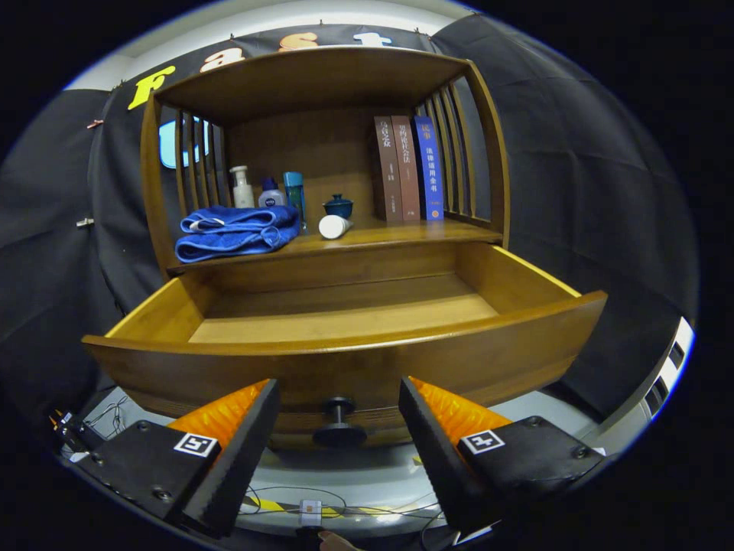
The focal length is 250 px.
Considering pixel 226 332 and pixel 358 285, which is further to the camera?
pixel 358 285

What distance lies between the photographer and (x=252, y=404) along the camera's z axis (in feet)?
0.324

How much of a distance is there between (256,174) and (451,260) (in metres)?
0.551

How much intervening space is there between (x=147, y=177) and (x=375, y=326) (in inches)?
17.58

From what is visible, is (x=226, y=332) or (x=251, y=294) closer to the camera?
(x=226, y=332)

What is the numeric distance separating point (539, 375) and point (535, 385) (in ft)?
0.048

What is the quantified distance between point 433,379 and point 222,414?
132 mm

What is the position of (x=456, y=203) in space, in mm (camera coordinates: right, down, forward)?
(199, -182, 508)

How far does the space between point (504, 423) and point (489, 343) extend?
0.251ft

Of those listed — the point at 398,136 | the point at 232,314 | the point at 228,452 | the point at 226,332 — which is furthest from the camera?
the point at 398,136

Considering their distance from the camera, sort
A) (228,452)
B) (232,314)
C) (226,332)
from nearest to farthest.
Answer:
(228,452), (226,332), (232,314)

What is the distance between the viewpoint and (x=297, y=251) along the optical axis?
12.76 inches

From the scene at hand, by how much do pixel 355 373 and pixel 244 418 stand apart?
75mm

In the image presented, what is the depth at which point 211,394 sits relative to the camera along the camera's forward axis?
0.457 feet

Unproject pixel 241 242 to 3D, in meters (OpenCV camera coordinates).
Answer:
(-0.174, -0.054, 0.316)

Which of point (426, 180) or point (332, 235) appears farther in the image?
point (426, 180)

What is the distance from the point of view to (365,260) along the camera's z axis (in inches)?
18.21

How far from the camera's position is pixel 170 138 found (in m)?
0.673

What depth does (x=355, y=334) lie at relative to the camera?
332 mm

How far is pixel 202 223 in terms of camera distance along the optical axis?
0.318m

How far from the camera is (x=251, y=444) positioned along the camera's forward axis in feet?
0.236

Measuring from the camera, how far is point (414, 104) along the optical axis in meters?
0.542

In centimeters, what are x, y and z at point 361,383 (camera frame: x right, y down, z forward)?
(-0.2, 7.8, 14.7)
